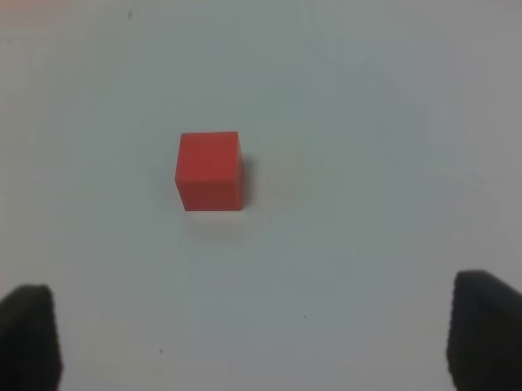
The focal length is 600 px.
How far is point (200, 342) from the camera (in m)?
0.364
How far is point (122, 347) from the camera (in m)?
0.368
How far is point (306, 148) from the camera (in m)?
0.448
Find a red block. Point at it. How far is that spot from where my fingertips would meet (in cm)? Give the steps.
Where the fingertips would meet: pixel (248, 310), depth ≈ 12.0 cm
Red block: pixel (210, 161), depth ≈ 39.9 cm
Forward = object depth − fingertip depth = 39.9 − 12.0 = 27.9 cm
Right of the fingertips ≈ -1.4 cm
Down from the fingertips ≈ -2.6 cm
Total distance = √(forward² + right² + down²) = √(27.9² + (-1.4)² + (-2.6)²) = 28.1 cm
